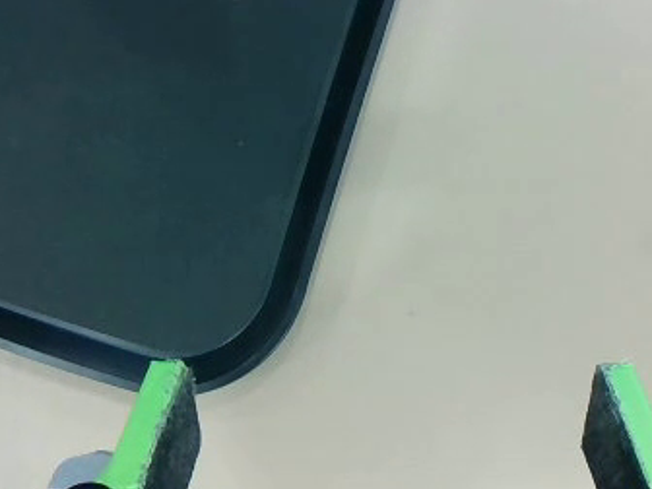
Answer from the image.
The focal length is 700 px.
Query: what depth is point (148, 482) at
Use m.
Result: 0.111 meters
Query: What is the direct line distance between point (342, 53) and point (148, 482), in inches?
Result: 9.2 inches
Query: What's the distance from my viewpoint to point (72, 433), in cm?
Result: 30.7 centimeters
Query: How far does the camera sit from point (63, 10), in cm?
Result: 28.9 centimeters
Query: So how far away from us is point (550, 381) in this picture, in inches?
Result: 13.2 inches
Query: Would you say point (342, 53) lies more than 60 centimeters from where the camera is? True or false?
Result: false
